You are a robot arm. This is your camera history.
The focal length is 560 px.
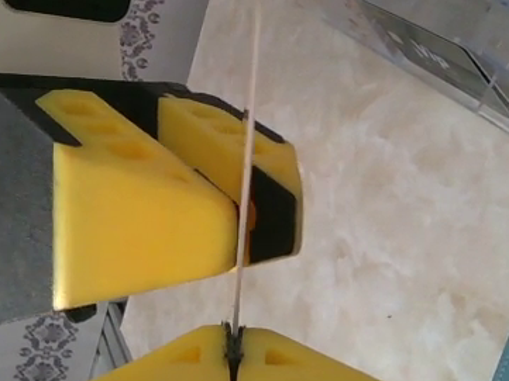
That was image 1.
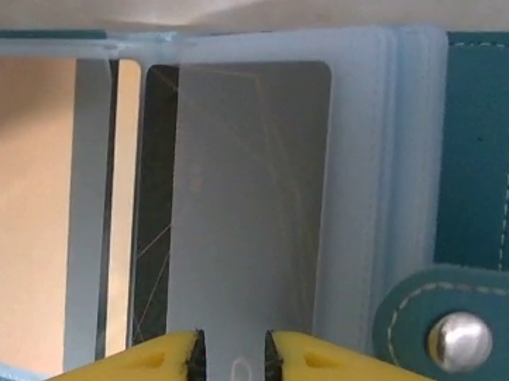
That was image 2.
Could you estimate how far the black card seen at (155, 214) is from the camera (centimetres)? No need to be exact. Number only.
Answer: 13
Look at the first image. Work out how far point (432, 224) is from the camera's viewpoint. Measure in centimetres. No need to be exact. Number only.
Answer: 30
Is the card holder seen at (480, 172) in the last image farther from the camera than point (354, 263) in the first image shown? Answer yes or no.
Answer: No
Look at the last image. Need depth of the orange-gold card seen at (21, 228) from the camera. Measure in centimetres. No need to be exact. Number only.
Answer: 15
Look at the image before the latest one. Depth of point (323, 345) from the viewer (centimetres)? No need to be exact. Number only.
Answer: 36
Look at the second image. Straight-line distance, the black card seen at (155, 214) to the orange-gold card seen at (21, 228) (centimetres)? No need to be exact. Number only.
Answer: 4
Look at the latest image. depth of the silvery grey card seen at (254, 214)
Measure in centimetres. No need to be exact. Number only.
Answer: 11
